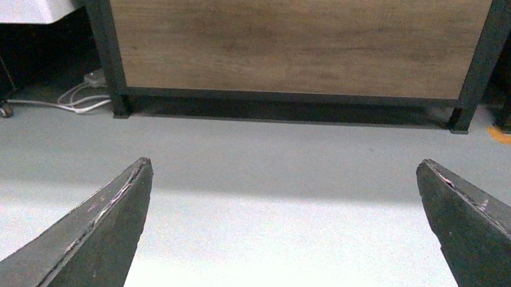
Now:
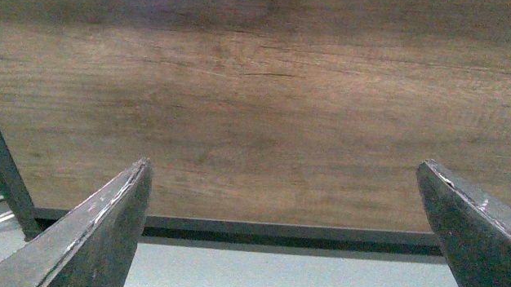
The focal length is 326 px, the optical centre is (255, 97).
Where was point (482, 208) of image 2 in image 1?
on the gripper
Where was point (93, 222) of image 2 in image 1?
on the gripper
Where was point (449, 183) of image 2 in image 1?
on the gripper
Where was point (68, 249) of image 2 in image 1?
on the gripper
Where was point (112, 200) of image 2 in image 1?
on the gripper
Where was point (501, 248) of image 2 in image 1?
on the gripper
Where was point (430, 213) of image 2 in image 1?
on the gripper
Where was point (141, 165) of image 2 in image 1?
on the gripper
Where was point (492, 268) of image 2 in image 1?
on the gripper
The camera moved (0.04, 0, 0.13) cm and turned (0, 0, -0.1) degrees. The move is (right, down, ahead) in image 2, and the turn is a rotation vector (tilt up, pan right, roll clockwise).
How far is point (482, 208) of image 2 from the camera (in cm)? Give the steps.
In image 1: it moves with the camera, so can't triangulate
Estimated depth ≈ 7.5 cm
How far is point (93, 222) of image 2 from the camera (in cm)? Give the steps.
In image 1: it moves with the camera, so can't triangulate
Estimated depth ≈ 7.0 cm
